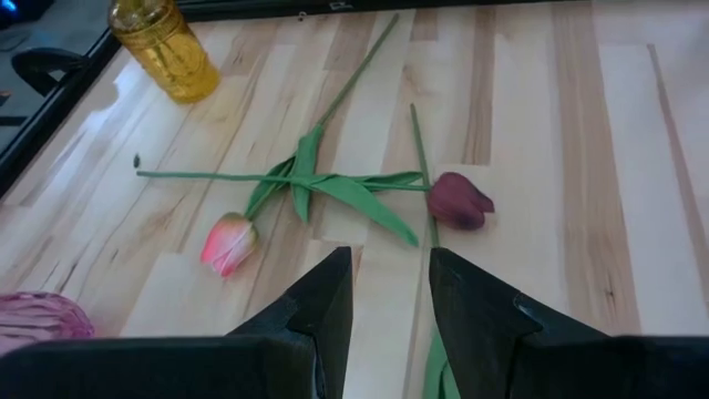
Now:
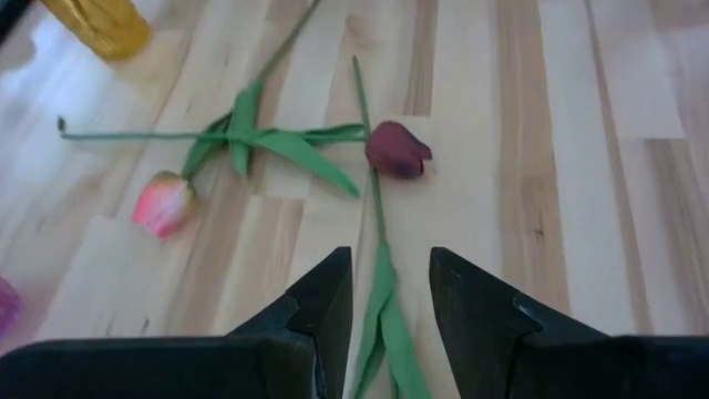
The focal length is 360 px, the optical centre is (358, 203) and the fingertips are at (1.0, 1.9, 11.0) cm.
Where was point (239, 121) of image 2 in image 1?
[301, 165]
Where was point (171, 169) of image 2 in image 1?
[236, 210]
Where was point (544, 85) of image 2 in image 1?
[609, 136]
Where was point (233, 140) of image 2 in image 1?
[294, 184]
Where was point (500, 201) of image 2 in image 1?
[565, 257]
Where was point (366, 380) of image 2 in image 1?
out of view
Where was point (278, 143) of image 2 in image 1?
[338, 188]
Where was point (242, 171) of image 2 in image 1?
[302, 215]
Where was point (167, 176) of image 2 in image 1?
[234, 218]
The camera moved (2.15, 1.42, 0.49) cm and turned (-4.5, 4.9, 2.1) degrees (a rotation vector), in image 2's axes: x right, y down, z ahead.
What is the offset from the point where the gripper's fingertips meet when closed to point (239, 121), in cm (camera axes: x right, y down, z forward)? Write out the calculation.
Same point in image 1: (301, 165)
Lens distortion: small
Without the rotation = (301, 165) rotated by (4.5, -4.9, -2.1) degrees = (266, 138)
Parallax in x = 266 - 239 = 27 px
Pixels from centre = 266 - 358 = -92 px
Depth = (focal length × move right - pixels from centre × move ahead) / parallax = (360 × 2.15 - (-92) × 0.49) / 27 = (774 - (-45.08)) / 27 = 819.08 / 27 = 30.3 cm
Right of the camera = (x - centre x) × depth / focal length = (239 - 358) × 30.3 / 360 = -10.0 cm
Down from the camera = (y - centre y) × depth / focal length = (121 - 203) × 30.3 / 360 = -6.9 cm
Offset = (right, down, depth) - fingertips = (-10.0, -6.9, 30.3) - (1.0, 1.9, 11.0) = (-11.0, -8.8, 19.3) cm
Between the fingers? no
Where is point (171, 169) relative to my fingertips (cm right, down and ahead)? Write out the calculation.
Same point in image 1: (236, 210)
Lens distortion: small
Without the rotation = (236, 210) rotated by (4.5, -4.9, -2.1) degrees = (200, 187)
Parallax in x = 200 - 171 = 29 px
Pixels from centre = 200 - 358 = -158 px
Depth = (focal length × move right - pixels from centre × move ahead) / parallax = (360 × 2.15 - (-158) × 0.49) / 29 = (774 - (-77.42)) / 29 = 851.42 / 29 = 29.4 cm
Right of the camera ≈ -15.5 cm
Down from the camera ≈ -2.8 cm
Offset = (right, down, depth) - fingertips = (-15.5, -2.8, 29.4) - (1.0, 1.9, 11.0) = (-16.5, -4.7, 18.4) cm
Between the fingers? no
